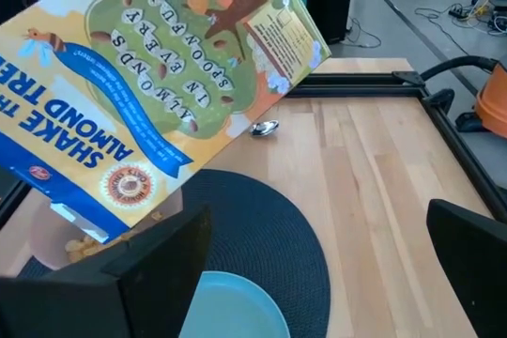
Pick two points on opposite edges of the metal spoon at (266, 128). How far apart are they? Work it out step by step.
Real size ≈ 5.6 cm
Edge pixels: (250, 131), (278, 126)
Size in pixels = √((278 − 250)² + (131 − 126)²) = 28 px
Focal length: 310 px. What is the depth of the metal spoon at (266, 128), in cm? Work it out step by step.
Depth = focal length × real size / size in pixels = 310 × 5.6 / 28 = 62.0 cm
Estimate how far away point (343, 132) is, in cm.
60.0
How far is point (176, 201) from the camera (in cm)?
45.1
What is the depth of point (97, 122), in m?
0.27
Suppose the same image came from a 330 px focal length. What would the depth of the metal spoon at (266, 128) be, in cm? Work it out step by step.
Depth = focal length × real size / size in pixels = 330 × 5.6 / 28 = 66.0 cm
